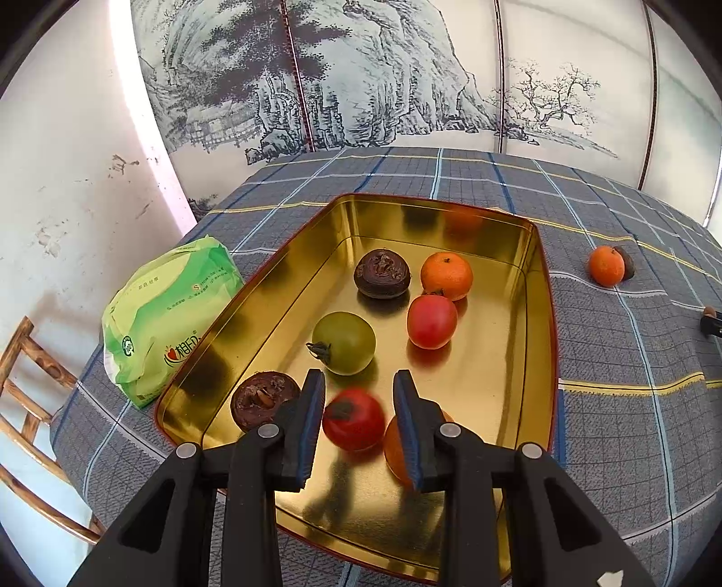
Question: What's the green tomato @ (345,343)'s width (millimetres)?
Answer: 38 millimetres

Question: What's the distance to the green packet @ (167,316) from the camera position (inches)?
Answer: 6.0 inches

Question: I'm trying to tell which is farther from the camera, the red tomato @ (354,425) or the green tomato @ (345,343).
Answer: the green tomato

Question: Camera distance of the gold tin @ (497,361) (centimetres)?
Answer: 16.1 centimetres

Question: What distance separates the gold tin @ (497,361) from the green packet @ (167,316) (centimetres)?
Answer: 21.8 centimetres

